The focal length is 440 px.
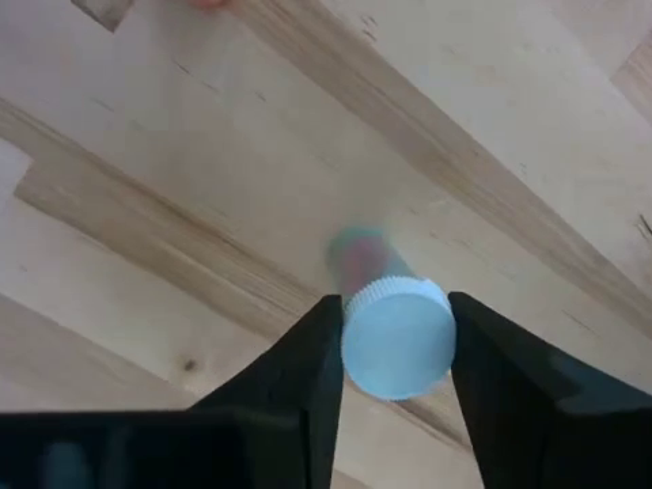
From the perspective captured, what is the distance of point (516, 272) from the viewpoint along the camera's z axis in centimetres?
14.8

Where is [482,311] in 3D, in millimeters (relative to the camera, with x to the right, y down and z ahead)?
(33, 14, 91)

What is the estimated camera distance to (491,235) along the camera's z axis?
0.472 feet

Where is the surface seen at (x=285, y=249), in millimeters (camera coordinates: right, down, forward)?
(-13, 1, 144)

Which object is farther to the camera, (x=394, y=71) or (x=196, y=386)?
(x=196, y=386)

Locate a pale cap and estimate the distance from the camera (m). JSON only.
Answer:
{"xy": [398, 341], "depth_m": 0.088}

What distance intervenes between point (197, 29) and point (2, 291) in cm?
10.1

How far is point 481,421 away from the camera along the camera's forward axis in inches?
3.21

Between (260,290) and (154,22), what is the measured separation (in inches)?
3.29

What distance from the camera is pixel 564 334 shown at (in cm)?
15.5

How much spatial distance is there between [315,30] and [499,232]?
8.5cm

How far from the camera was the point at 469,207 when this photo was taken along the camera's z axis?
0.463ft

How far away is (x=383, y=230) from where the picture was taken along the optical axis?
143mm

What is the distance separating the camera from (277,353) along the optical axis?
75 mm

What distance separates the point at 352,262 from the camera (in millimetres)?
142

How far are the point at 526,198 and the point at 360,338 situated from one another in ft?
0.28
